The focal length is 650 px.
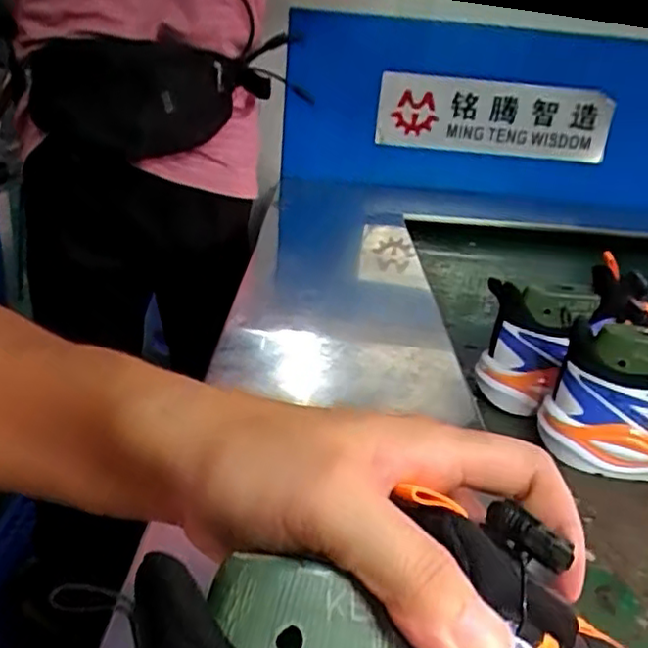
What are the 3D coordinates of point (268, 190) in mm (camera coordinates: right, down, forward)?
(-151, -365, 1766)

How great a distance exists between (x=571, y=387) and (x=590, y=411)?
0.079 feet

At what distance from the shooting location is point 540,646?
0.570ft

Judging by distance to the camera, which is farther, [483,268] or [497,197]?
[497,197]

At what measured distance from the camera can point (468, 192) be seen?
1.38m

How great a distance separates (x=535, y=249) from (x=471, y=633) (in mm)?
1055

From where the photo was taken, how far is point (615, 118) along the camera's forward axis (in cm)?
117.8

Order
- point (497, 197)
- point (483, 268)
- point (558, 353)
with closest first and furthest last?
1. point (558, 353)
2. point (483, 268)
3. point (497, 197)

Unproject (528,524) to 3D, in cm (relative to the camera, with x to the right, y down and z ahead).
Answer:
(6.1, 6.0, 19.3)

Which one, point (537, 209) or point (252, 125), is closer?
point (252, 125)

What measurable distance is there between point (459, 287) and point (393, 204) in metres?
0.20

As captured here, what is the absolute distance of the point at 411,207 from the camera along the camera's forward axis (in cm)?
119.5

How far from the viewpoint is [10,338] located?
278 mm

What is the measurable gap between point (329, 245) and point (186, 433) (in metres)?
1.49

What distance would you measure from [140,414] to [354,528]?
0.279ft

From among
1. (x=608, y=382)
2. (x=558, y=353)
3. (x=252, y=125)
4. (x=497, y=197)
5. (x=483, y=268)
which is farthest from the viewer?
(x=497, y=197)

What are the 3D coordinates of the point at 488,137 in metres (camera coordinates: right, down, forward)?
(0.348, -0.394, 1.364)

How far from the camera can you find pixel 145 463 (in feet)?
0.69

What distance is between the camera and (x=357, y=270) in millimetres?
1625

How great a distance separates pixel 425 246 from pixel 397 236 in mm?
168

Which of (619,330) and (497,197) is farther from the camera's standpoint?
(497,197)

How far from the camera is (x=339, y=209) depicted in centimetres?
149.1

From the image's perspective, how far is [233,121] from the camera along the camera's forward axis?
3.358 feet
